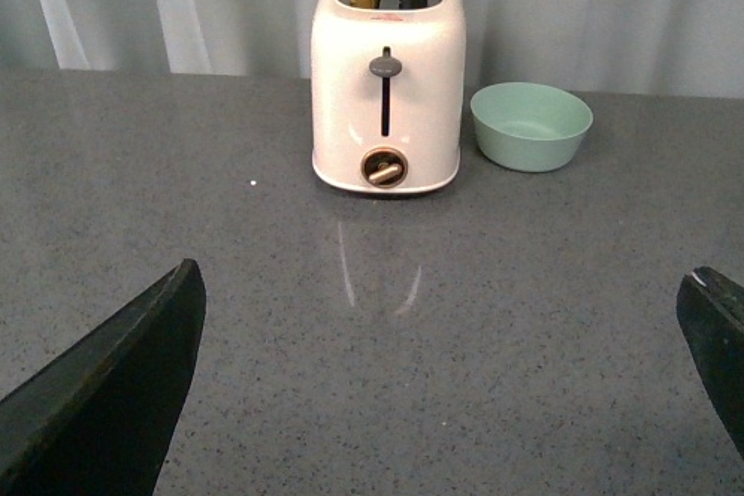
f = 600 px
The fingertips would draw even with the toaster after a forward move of 34.0 centimetres.
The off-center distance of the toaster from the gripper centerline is 0.6 centimetres left.
